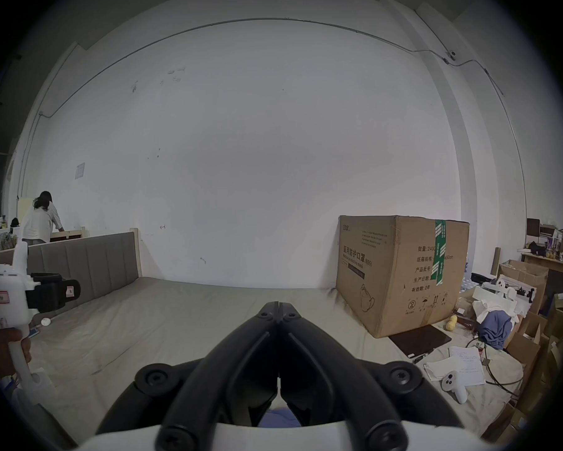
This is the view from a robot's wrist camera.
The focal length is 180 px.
So how far away from us is the surface at (167, 190) in this picture?
(A) 2.12 meters
(B) 0.59 meters
(C) 1.11 meters
(D) 4.02 meters
-> (C) 1.11 meters
So how far away from us is the surface at (225, 312) in this picture?
(A) 3.22 meters
(B) 1.58 meters
(C) 0.77 meters
(D) 6.57 meters
-> (C) 0.77 meters
So how far away from us is the surface at (413, 130) in this picture?
(A) 1.12 meters
(B) 0.56 meters
(C) 0.28 meters
-> (A) 1.12 meters
So how far away from us is the surface at (180, 186) in this picture?
(A) 1.11 meters
(B) 3.37 meters
(C) 5.87 meters
(D) 1.94 meters
-> (A) 1.11 meters
So how far away from us is the surface at (183, 134) in this picture?
(A) 1.10 meters
(B) 1.57 meters
(C) 0.53 meters
(D) 0.76 meters
-> (A) 1.10 meters
So how far away from us is the surface at (183, 214) in this picture?
(A) 2.25 meters
(B) 1.12 meters
(C) 1.59 meters
(D) 0.79 meters
-> (B) 1.12 meters
what is distance of the surface at (352, 150) to the camera
(A) 1.13 meters
(B) 1.76 meters
(C) 0.47 meters
(D) 0.73 meters
-> (A) 1.13 meters
